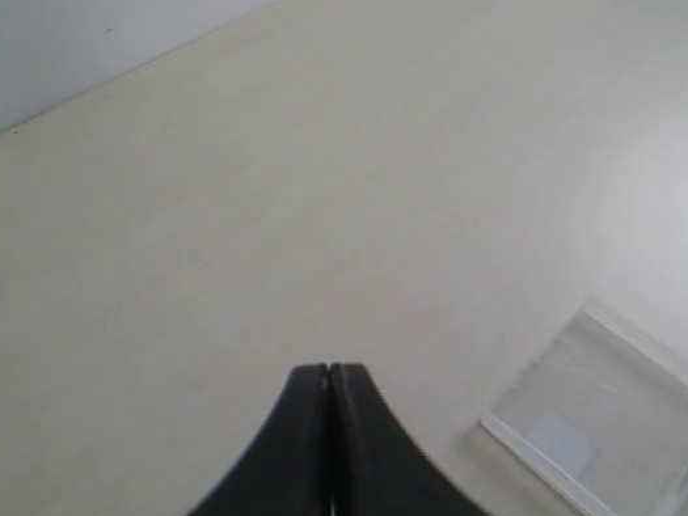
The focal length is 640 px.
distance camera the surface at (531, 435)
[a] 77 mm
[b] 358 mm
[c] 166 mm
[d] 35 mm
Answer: b
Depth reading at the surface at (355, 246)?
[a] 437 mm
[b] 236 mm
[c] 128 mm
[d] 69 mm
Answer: a
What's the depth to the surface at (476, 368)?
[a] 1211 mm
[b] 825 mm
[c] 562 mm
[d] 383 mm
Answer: d
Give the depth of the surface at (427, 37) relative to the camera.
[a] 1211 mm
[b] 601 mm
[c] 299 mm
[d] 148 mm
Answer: b
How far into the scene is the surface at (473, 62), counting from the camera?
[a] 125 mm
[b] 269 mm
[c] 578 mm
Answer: c
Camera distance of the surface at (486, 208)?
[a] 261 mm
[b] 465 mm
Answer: b
